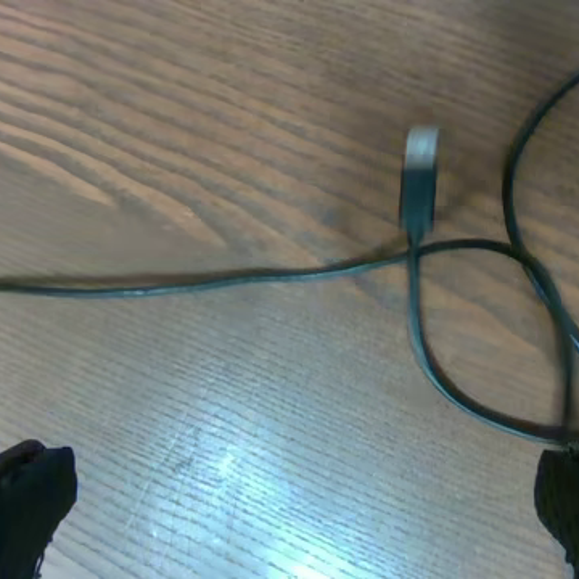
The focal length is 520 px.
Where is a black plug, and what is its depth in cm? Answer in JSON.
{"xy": [420, 151], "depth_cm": 24.5}
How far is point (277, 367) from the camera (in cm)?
25.2
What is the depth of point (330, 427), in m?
0.249
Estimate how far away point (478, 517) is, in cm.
24.2
